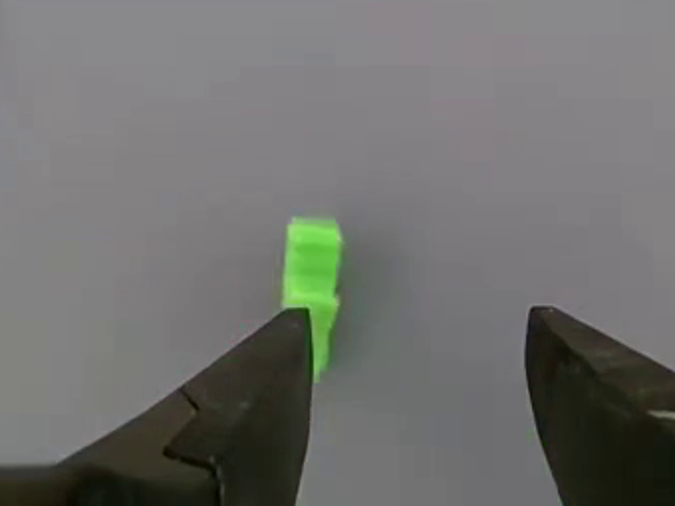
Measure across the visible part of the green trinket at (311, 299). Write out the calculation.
Actual size ≈ 1.2 cm
Edges: (281, 297), (339, 301)
Size in pixels = √((339 − 281)² + (301 − 297)²) = 58 px
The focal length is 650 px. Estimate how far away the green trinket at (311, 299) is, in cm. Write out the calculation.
Depth = focal length × actual size / size in pixels = 650 × 1.2 / 58 = 13.4 cm
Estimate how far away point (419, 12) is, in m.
0.143
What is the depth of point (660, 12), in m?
0.142
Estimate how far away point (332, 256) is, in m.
0.132
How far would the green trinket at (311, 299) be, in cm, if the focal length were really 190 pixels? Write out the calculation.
Depth = focal length × actual size / size in pixels = 190 × 1.2 / 58 = 3.9 cm
